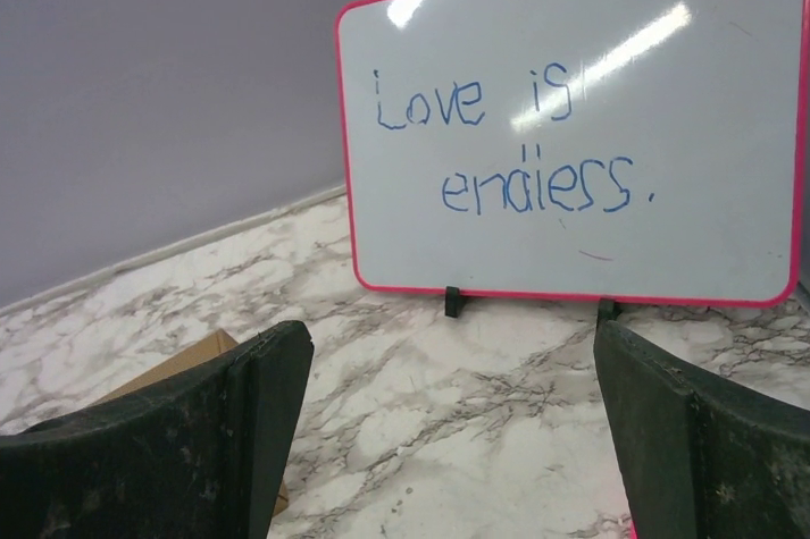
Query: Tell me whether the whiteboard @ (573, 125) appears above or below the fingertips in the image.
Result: Above.
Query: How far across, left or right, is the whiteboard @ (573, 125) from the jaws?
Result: Right by 3.8 inches.
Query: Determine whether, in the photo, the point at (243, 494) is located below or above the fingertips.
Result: Below.
